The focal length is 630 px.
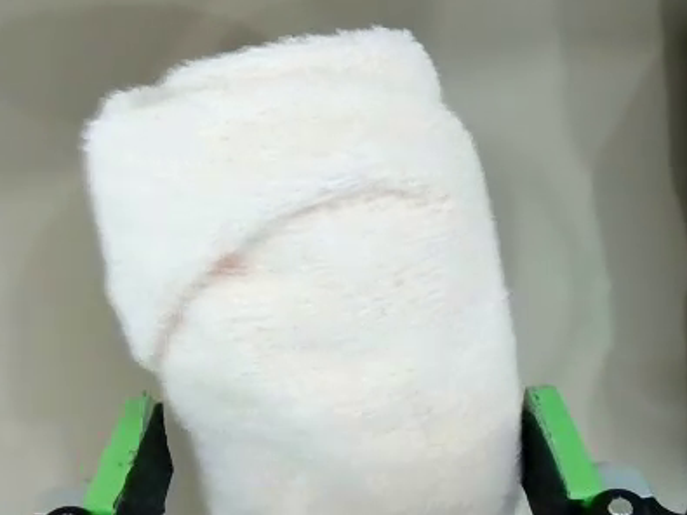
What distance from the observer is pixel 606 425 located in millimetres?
219

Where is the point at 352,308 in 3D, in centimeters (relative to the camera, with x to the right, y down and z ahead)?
(0.1, 0.8, 9.9)

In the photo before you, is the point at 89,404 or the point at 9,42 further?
the point at 89,404

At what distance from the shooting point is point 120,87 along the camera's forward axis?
6.00 inches

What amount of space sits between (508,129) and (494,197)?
2.1 cm

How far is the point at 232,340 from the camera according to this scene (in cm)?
9.7

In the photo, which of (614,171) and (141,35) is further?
(614,171)

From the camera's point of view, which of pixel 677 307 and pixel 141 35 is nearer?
pixel 141 35

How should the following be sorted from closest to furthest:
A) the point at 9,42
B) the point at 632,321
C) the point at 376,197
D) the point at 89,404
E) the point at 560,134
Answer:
the point at 376,197 < the point at 9,42 < the point at 89,404 < the point at 560,134 < the point at 632,321

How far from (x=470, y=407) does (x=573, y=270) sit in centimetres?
10.8

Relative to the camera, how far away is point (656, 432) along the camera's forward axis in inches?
9.00

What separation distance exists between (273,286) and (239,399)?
20 mm

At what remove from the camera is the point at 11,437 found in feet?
0.52

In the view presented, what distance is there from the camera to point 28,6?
0.14 metres

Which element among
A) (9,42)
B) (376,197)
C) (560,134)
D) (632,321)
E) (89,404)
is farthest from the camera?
(632,321)

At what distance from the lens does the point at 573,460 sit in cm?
11.0

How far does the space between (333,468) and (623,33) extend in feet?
0.57

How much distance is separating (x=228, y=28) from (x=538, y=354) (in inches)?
5.55

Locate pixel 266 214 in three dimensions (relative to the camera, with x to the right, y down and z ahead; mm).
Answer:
(-12, -6, 94)

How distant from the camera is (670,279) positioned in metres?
0.22

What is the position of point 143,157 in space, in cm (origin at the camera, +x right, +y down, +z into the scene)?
(-3.1, -1.6, 9.5)

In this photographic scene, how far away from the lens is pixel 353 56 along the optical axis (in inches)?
3.93
